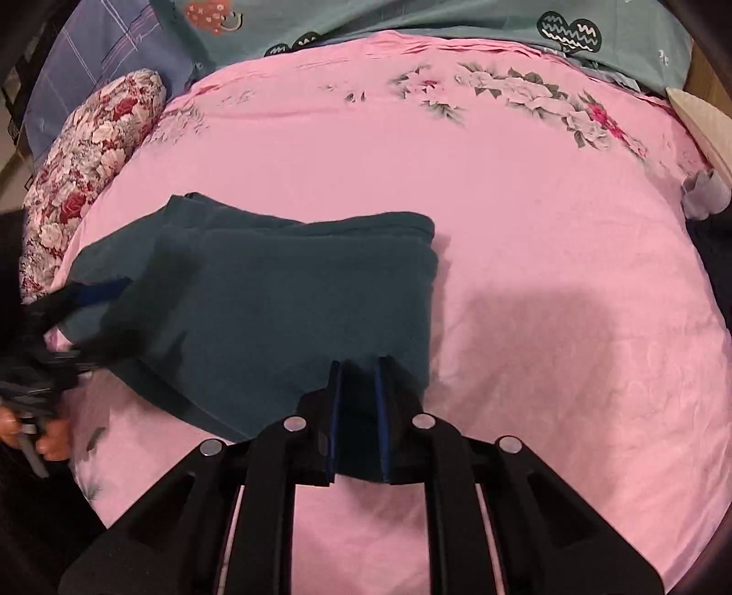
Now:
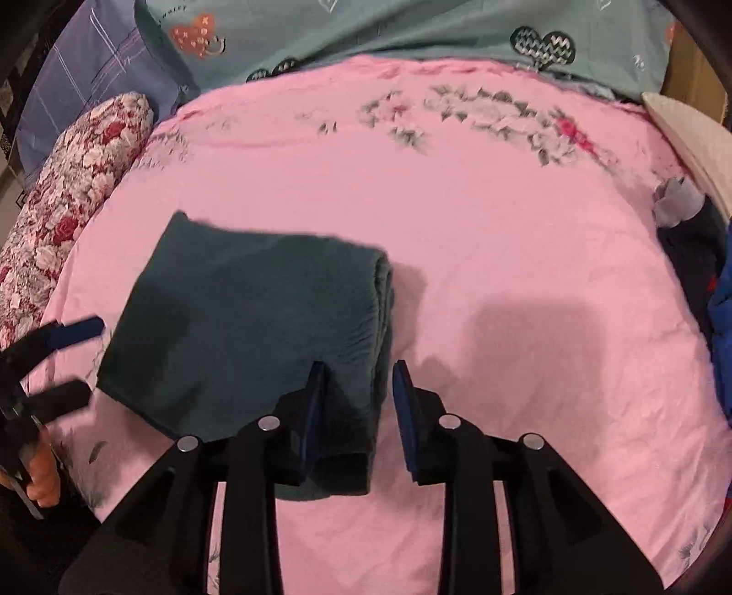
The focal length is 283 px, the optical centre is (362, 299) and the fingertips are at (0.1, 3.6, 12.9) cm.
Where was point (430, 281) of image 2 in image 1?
[464, 260]
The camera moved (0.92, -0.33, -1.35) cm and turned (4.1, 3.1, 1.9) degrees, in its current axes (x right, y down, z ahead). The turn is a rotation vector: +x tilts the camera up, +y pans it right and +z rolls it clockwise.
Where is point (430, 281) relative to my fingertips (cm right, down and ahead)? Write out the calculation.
Same point in image 1: (464, 260)
Lens distortion: too large to triangulate
Depth ≈ 17.5 cm
Right of the camera = (x − centre x) × depth / focal length = (430 − 362) × 17.5 / 283 = 4.2 cm
Down from the camera = (y − centre y) × depth / focal length = (281 − 299) × 17.5 / 283 = -1.1 cm
From the fingertips = (right, down, depth) − fingertips = (4.2, -1.1, 17.5) − (0.1, 3.6, 12.9) = (4.1, -4.7, 4.6) cm
Is that point where the fingertips would close? no
